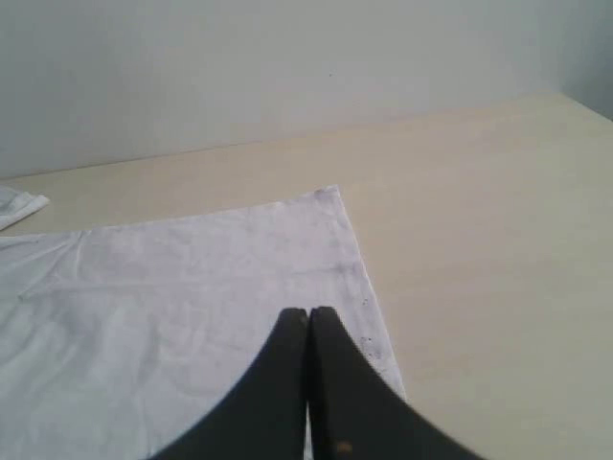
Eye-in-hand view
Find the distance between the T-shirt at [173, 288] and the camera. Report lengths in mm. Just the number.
417
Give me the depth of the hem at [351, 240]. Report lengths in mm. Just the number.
447
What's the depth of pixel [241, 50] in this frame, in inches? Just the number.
23.2
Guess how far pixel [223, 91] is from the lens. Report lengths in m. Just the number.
0.620
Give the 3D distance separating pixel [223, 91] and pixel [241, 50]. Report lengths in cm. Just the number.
6.0
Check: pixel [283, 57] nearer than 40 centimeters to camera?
No
